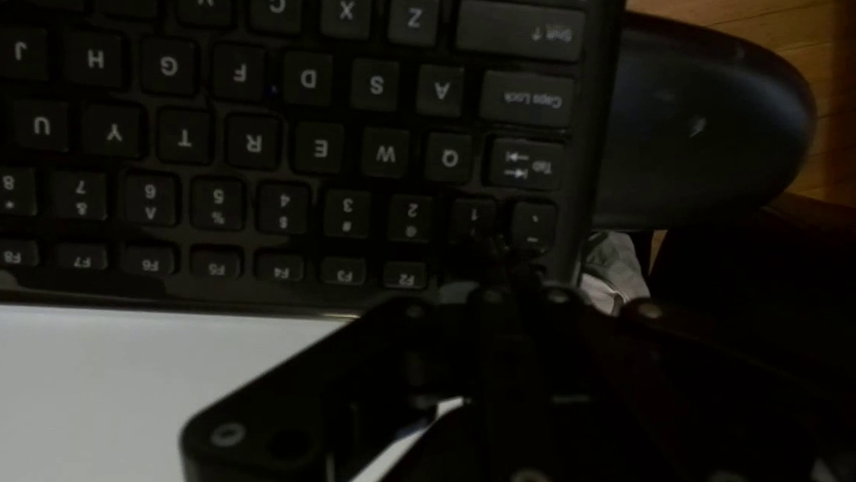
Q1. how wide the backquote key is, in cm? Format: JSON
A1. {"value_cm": 1.4}

